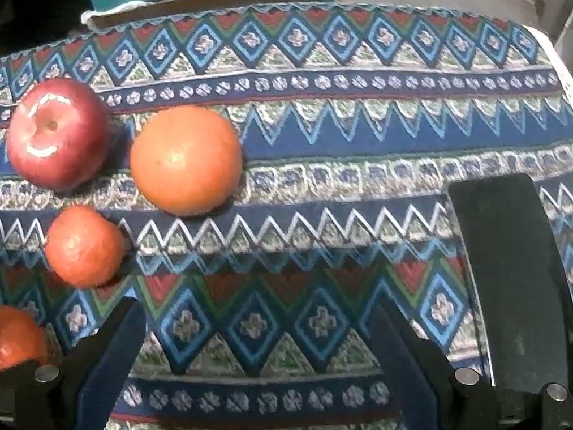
Q: Looking at this image, is the small orange fruit at pixel x=186, y=152 narrow enough for a gripper whose fingers open to 3.3cm?
A: no
Q: In this wrist-camera shot, is the small orange fruit at pixel x=186, y=152 to the right or the left of the red apple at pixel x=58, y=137?
A: right
